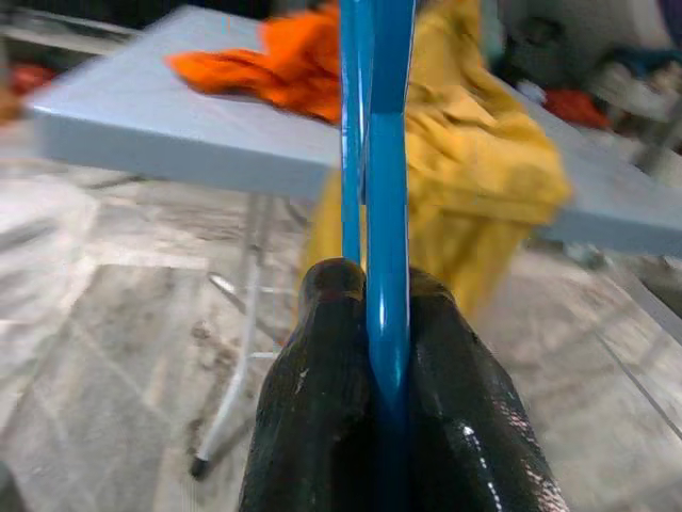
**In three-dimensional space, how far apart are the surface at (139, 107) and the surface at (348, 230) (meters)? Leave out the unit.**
0.325

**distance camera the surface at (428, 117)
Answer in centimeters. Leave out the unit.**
42.3

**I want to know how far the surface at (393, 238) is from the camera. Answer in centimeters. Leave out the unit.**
7.1

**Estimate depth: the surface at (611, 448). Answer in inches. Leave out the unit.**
42.7

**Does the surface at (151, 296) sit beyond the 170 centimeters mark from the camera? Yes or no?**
no

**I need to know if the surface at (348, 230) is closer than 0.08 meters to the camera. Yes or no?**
no

